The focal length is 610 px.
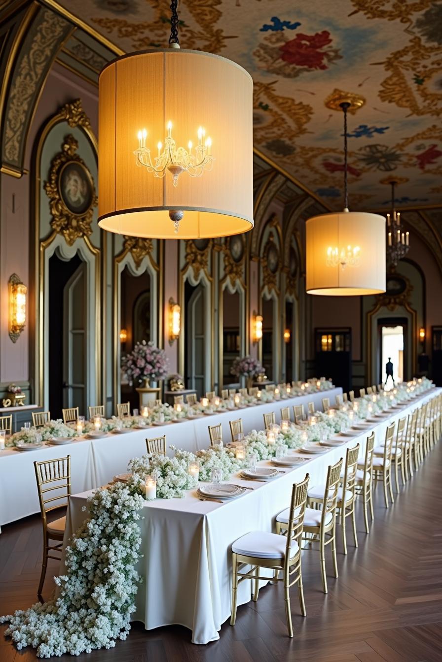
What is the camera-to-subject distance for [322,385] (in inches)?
631

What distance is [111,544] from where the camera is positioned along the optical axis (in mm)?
4062

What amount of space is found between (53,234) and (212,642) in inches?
304

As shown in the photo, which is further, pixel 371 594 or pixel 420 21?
pixel 420 21

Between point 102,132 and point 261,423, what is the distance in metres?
8.31

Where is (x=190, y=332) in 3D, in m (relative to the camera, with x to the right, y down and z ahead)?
(-0.86, 0.05, 16.98)

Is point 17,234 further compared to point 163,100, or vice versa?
point 17,234

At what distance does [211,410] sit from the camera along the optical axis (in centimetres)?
1038

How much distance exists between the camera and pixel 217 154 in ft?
13.5

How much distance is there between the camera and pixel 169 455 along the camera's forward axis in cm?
793

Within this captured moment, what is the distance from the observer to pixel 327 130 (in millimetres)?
13086

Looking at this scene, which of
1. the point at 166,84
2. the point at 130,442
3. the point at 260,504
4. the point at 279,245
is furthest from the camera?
the point at 279,245

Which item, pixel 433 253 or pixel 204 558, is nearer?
pixel 204 558

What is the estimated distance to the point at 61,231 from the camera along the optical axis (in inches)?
410

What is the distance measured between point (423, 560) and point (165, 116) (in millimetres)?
4524

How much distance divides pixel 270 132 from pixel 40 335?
6.85m

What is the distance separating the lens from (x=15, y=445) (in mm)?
6766

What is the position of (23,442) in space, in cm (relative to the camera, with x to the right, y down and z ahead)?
(-218, 123, 675)

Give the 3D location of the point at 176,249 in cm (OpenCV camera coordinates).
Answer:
(-102, -187, 1402)

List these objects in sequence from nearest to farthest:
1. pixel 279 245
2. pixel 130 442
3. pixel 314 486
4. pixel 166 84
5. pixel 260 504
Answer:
pixel 166 84 < pixel 260 504 < pixel 314 486 < pixel 130 442 < pixel 279 245

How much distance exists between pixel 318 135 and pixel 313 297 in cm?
1099

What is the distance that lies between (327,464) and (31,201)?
21.0ft

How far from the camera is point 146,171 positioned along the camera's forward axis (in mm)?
4031
